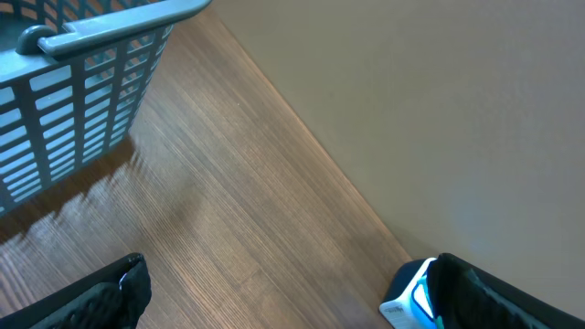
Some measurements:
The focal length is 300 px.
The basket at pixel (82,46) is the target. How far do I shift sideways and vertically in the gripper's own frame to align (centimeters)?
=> left by 12 centimeters / up by 6 centimeters
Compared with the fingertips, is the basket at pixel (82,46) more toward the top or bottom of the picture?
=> top
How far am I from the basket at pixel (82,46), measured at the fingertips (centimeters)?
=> about 18 centimeters
